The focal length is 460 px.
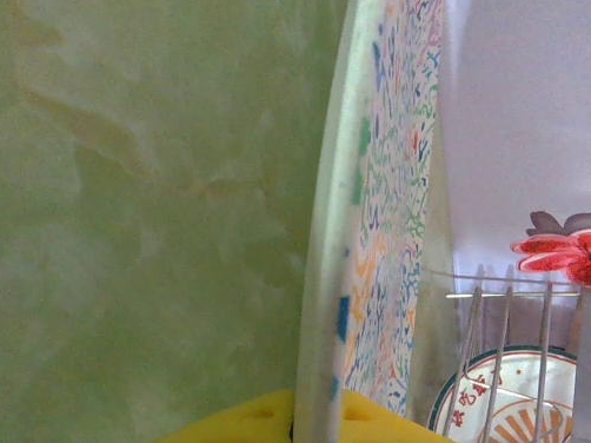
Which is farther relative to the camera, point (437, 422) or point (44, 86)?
point (437, 422)

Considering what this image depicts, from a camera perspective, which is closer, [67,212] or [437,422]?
[67,212]

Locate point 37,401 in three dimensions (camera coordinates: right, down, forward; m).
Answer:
(-0.045, 0.031, 0.079)

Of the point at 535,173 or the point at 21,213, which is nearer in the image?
the point at 21,213

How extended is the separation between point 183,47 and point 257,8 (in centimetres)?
3.2

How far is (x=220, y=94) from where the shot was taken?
0.113 meters

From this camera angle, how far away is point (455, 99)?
0.298 meters

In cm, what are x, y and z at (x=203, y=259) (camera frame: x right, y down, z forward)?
(-2.3, 0.9, 11.4)

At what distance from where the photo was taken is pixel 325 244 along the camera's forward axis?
6.2 cm

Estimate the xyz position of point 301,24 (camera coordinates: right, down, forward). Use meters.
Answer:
(0.002, -0.060, 0.143)

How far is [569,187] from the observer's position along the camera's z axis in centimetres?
31.1

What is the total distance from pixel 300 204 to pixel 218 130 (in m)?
0.048

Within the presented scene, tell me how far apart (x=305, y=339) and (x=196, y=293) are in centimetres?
5.8

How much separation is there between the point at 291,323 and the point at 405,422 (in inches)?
3.36

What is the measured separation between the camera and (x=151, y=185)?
97 mm

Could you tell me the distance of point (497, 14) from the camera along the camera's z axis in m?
0.253

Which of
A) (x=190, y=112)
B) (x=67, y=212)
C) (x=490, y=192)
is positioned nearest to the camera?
(x=67, y=212)

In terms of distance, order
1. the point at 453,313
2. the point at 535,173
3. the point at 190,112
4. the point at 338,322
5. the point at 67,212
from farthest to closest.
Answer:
1. the point at 453,313
2. the point at 535,173
3. the point at 190,112
4. the point at 67,212
5. the point at 338,322

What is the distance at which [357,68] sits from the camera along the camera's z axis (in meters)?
0.068

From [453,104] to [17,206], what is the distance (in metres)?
0.281

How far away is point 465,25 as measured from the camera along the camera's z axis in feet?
0.864

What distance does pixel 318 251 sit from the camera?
6.2 cm
